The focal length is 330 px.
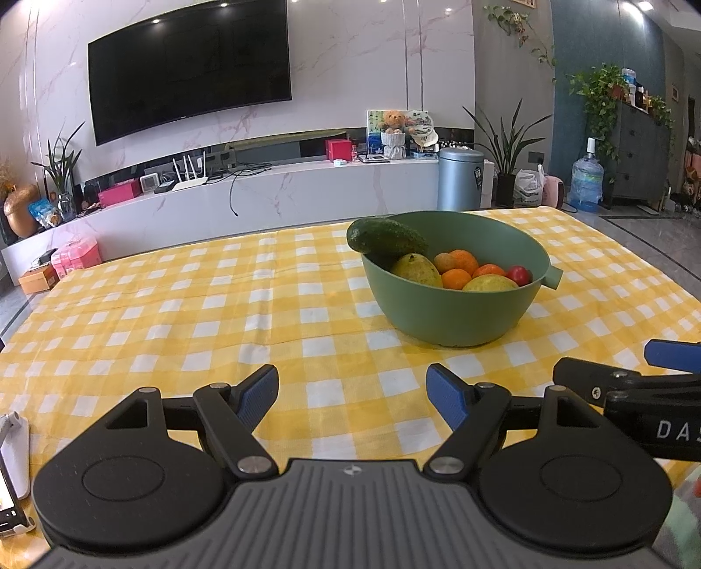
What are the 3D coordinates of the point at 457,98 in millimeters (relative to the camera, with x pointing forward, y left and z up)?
(1767, -684, 1257)

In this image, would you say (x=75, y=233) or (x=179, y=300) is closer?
(x=179, y=300)

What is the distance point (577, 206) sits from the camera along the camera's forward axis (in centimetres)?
203.4

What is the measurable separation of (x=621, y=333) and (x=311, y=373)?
13.96 inches

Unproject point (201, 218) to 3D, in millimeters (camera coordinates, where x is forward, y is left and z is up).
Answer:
(1596, 808, 401)

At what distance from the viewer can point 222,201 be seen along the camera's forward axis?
158.0 cm

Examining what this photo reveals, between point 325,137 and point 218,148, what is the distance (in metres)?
0.64

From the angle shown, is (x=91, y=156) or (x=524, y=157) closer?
(x=91, y=156)

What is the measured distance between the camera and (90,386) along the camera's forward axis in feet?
0.83

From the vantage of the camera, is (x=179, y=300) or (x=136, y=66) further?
(x=136, y=66)

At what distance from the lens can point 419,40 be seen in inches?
60.08

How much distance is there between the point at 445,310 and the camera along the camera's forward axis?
251mm

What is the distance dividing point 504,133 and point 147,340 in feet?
7.43

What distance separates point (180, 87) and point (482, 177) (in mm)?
1724

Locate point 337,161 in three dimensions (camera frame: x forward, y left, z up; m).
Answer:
(1.713, 0.080, 0.731)

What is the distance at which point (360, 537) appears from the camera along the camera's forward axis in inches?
1.70

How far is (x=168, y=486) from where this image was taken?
0.05 m

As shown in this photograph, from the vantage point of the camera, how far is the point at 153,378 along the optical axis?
270mm

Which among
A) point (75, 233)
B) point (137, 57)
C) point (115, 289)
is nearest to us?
point (115, 289)

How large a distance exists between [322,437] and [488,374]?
0.15 m

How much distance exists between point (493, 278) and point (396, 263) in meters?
0.10

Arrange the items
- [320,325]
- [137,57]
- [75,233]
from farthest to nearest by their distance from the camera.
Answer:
[75,233], [137,57], [320,325]

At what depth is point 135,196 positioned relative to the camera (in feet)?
5.19
